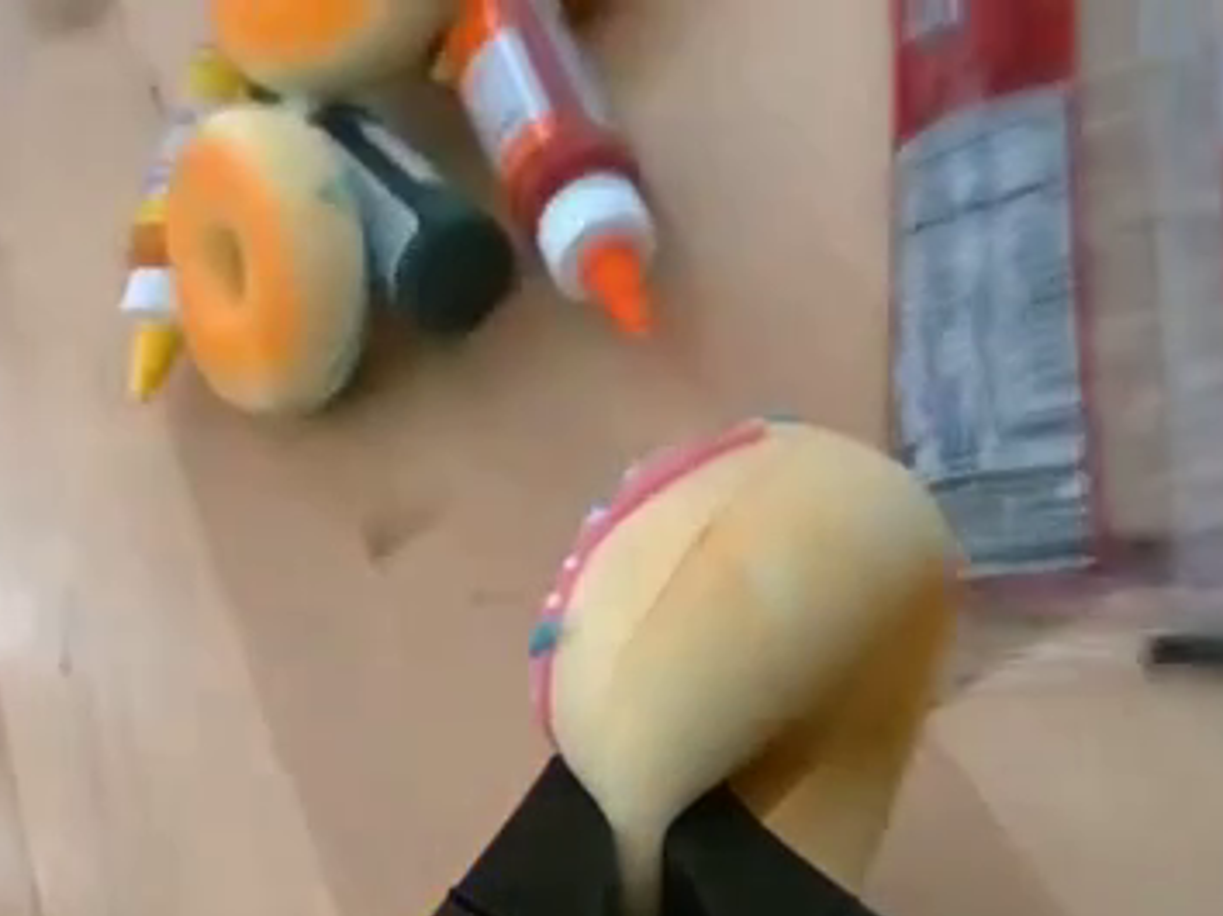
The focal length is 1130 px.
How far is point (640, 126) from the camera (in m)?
0.31
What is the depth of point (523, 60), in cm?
29.1
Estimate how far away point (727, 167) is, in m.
0.29
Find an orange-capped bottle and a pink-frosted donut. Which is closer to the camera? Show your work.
Orange-capped bottle: at (537, 139), depth ≈ 27.9 cm
Pink-frosted donut: at (754, 623), depth ≈ 9.7 cm
Depths: 9.7 < 27.9
Closer to the camera: pink-frosted donut
